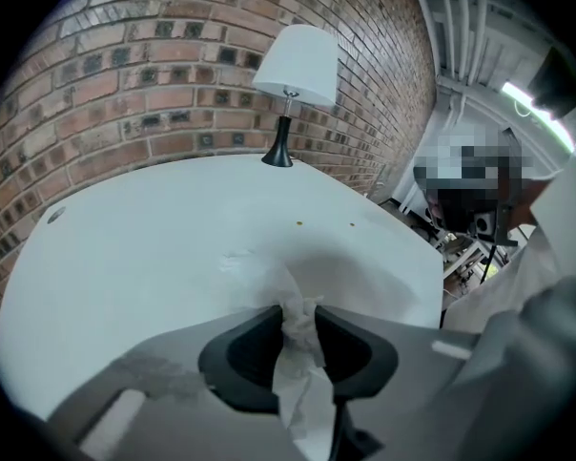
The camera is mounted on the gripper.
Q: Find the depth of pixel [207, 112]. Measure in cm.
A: Around 29.6 centimetres.
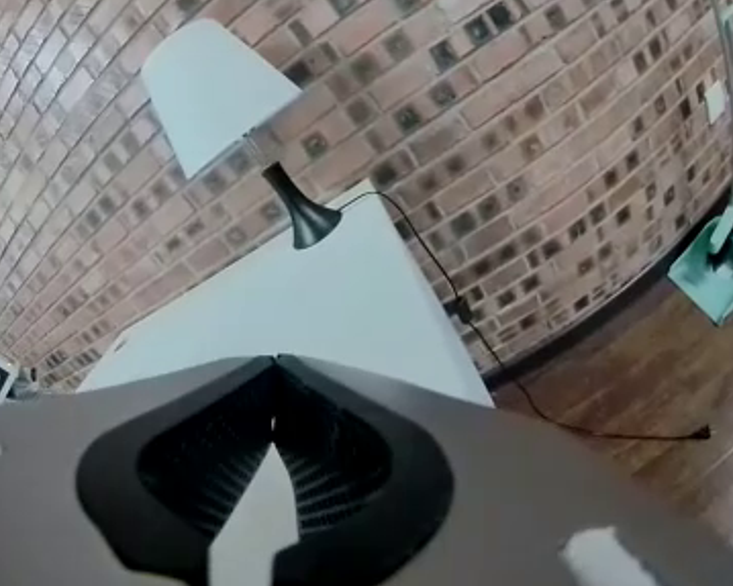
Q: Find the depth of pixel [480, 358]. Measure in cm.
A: Around 88.6 centimetres.
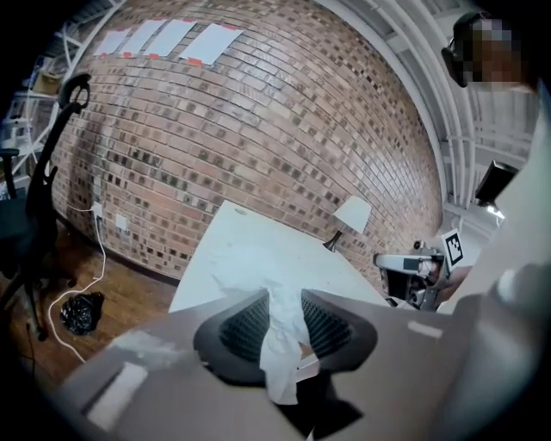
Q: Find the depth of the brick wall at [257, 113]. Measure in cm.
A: Around 50.9 centimetres.
